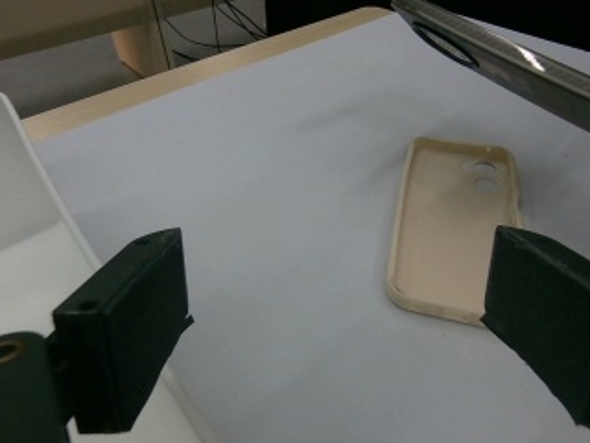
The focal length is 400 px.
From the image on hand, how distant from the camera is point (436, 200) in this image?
0.961 feet

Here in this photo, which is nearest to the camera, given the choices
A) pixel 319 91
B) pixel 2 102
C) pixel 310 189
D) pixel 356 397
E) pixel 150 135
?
pixel 356 397

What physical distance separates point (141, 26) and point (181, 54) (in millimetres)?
386

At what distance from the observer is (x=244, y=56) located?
0.537m

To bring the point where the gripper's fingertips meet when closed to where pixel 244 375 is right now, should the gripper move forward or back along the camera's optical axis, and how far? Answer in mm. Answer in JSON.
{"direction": "forward", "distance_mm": 90}

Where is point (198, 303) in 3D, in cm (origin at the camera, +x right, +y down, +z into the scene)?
(-5.6, 4.8, 23.5)

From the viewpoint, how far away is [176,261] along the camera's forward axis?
94mm

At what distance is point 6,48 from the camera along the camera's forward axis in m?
1.354

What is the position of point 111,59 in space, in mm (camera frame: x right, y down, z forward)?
(-956, -842, 2104)

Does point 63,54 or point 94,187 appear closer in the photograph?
point 94,187

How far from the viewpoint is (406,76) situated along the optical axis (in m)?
0.436

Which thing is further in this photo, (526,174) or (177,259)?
(526,174)

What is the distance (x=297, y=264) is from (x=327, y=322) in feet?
0.147

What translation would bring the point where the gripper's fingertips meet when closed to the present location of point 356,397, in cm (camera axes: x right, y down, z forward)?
(1.8, 7.9, 8.1)

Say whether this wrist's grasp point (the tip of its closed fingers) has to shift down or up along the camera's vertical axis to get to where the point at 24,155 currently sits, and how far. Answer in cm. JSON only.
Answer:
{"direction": "up", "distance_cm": 4.7}

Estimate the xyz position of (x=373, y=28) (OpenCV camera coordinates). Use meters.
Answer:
(0.108, -0.264, 0.543)

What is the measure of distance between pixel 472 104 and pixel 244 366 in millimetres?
335

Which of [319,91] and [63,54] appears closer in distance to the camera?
[319,91]

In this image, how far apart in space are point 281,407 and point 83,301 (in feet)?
0.486

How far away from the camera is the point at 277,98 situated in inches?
16.10

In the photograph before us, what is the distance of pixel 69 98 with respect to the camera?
1.817 m

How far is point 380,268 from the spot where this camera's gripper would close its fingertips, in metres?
0.145

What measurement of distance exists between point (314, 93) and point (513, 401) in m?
0.327

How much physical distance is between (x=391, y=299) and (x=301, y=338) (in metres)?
0.057

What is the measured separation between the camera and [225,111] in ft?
1.290

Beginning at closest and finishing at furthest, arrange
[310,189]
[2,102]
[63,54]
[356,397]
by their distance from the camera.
[356,397]
[2,102]
[310,189]
[63,54]

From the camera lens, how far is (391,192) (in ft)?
0.990
